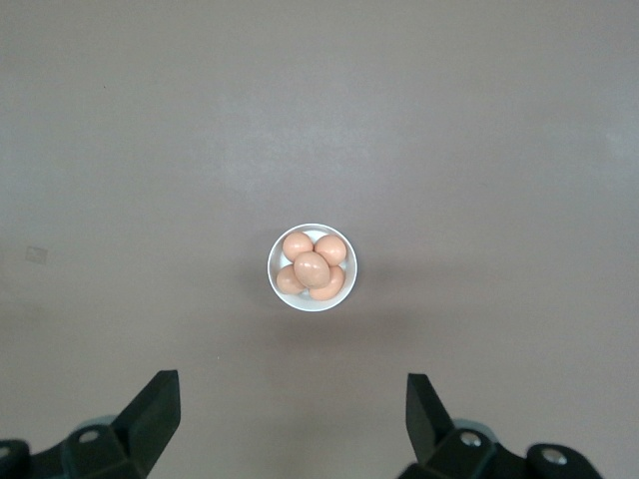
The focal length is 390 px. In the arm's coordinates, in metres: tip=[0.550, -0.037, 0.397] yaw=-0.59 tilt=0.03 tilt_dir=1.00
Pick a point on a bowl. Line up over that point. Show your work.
Bowl: at (301, 301)
Where the gripper would land: (311, 265)
Offset right in the image ≈ -0.016 m
Offset up in the image ≈ -0.054 m
Image right, in the arm's axes = (cos(yaw), sin(yaw)) = (cos(-0.59), sin(-0.59)) = (0.831, -0.556)
Image up, in the arm's axes = (-sin(yaw), cos(yaw)) = (0.556, 0.831)
Move = offset right · image right + offset up · image up = -0.016 · (0.831, -0.556) + (-0.054) · (0.556, 0.831) = (-0.043, -0.036) m
Target = tip + move = (0.550, -0.037) + (-0.043, -0.036) = (0.507, -0.073) m
Distance to move = √((-0.043)² + (-0.036)²) = 0.056 m
Lined up before moving (within 0.02 m)? 0.056 ≥ 0.02, so no
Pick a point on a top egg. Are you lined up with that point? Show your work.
Top egg: at (298, 243)
Where the gripper would land: (311, 265)
Offset right in the image ≈ -0.017 m
Offset up in the image ≈ 0.027 m
Image right, in the arm's axes = (cos(yaw), sin(yaw)) = (cos(-0.59), sin(-0.59)) = (0.831, -0.556)
Image up, in the arm's axes = (-sin(yaw), cos(yaw)) = (0.556, 0.831)
Move = offset right · image right + offset up · image up = -0.017 · (0.831, -0.556) + 0.027 · (0.556, 0.831) = (0.001, 0.032) m
Target = tip + move = (0.550, -0.037) + (0.001, 0.032) = (0.551, -0.005) m
Distance to move = √(0.001² + 0.032²) = 0.032 m
Lined up (within 0.02 m)? 0.032 ≥ 0.02, so no
